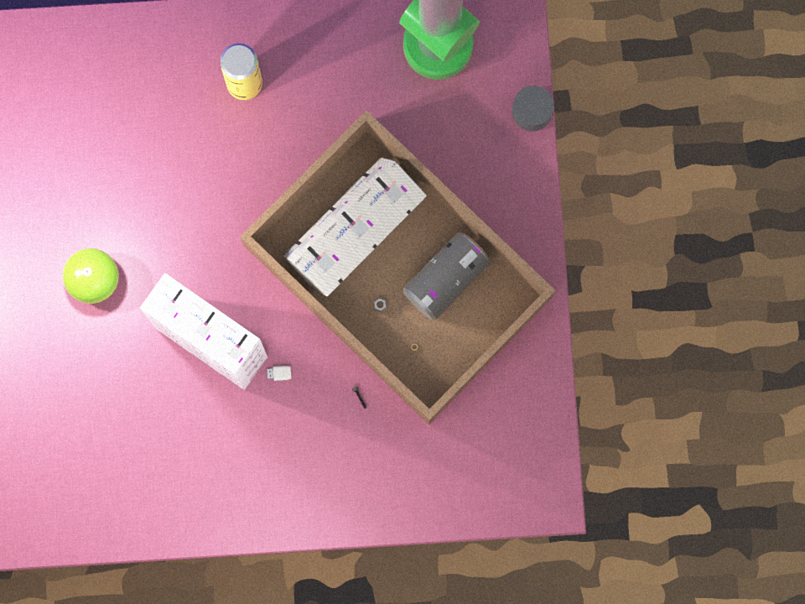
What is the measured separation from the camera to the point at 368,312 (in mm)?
3372

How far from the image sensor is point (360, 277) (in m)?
3.380

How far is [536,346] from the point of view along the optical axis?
11.052ft

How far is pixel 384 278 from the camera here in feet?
11.089

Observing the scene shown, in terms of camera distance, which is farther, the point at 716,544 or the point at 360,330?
the point at 716,544

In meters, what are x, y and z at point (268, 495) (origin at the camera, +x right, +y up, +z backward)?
(-0.194, -0.280, -3.335)

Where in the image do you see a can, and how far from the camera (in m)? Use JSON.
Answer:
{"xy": [241, 71], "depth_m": 3.292}

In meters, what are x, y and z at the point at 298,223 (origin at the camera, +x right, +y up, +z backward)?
(-0.153, 0.116, -3.392)

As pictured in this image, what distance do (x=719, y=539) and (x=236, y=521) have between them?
3.390 feet

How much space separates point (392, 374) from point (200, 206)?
0.390 meters

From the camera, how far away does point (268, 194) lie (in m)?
3.402

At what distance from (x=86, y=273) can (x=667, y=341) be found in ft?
3.874

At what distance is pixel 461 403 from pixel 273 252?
35.5 cm

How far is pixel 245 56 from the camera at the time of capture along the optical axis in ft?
10.811

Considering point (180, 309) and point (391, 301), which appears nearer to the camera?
point (180, 309)

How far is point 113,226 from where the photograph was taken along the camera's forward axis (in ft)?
11.134

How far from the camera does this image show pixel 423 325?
3.370 metres
